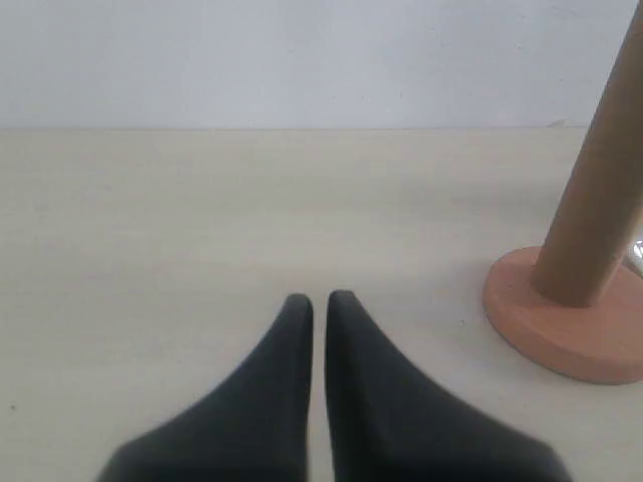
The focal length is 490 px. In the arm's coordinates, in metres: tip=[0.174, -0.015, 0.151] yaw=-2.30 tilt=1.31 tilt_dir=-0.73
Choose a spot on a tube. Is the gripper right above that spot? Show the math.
Tube: pixel (598, 191)
Going straight down, the gripper lands: below the image
Gap right in the image ≈ 0.173 m
Gap up in the image ≈ 0.184 m
Image right, in the arm's axes = (cos(yaw), sin(yaw)) = (cos(-2.30), sin(-2.30)) = (-0.666, -0.746)
Image up, in the arm's axes = (-sin(yaw), cos(yaw)) = (0.746, -0.666)
Move = gap right * image right + gap up * image up = 0.173 * (-0.666, -0.746) + 0.184 * (0.746, -0.666) = (0.022, -0.252) m
Target = tip + move = (0.174, -0.015) + (0.022, -0.252) = (0.196, -0.267) m
Distance to move = sqrt(0.022^2 + (-0.252)^2) = 0.253 m
Lined up (within 0.02 m)? 0.253 >= 0.02, so no
